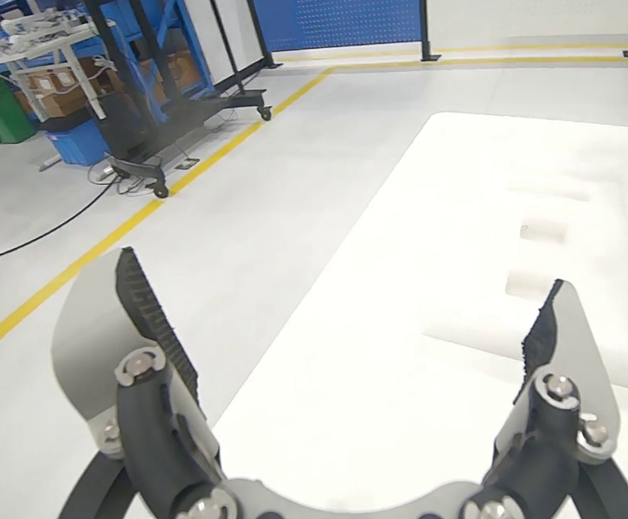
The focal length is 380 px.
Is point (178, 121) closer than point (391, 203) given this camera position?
No

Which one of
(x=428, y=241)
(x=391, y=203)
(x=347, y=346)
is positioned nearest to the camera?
(x=347, y=346)

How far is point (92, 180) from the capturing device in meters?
2.43

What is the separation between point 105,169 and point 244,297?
1666 millimetres

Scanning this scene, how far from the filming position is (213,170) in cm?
218.6

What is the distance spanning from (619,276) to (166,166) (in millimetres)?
2395

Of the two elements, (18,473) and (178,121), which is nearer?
(18,473)

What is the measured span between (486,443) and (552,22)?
315.6 centimetres

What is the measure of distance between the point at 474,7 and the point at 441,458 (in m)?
3.21

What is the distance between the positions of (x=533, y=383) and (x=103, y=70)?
2.83 m

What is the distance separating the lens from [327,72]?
322.0 cm

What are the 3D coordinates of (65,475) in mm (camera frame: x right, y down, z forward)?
(-633, 547, 988)

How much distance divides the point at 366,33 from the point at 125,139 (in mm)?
2075

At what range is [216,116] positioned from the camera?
287.9 cm

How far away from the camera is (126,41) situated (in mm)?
2382

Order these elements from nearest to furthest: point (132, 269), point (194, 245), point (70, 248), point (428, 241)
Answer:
point (132, 269) → point (428, 241) → point (194, 245) → point (70, 248)

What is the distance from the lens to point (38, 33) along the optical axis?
208.5 cm

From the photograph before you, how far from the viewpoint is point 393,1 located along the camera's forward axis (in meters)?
2.81

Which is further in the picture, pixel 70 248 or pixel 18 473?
pixel 70 248

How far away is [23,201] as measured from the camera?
2.41 metres

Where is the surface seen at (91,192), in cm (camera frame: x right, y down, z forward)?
(-127.5, -38.5, 229.5)

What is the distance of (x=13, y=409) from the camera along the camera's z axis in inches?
46.77

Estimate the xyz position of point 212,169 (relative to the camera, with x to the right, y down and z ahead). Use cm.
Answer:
(-56.4, -49.7, 219.0)
